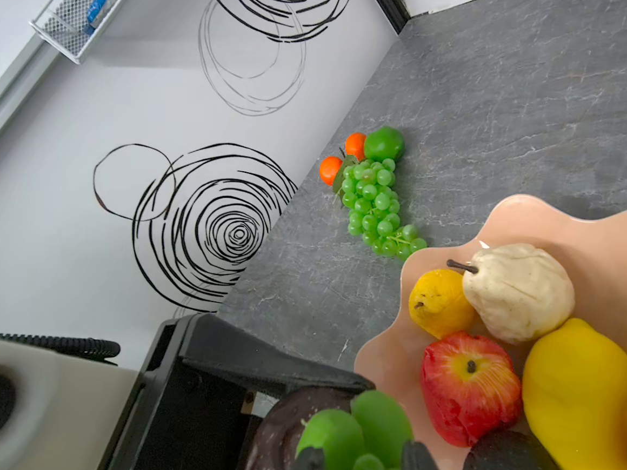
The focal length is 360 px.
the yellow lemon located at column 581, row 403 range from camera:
17.2 centimetres
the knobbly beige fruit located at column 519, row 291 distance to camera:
20.9 centimetres
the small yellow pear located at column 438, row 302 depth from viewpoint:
25.6 centimetres
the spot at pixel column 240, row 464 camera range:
16.9 centimetres
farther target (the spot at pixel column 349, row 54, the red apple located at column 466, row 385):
the spot at pixel column 349, row 54
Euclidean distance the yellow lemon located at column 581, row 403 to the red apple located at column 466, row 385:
6.3 centimetres
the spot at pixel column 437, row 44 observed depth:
60.4 centimetres
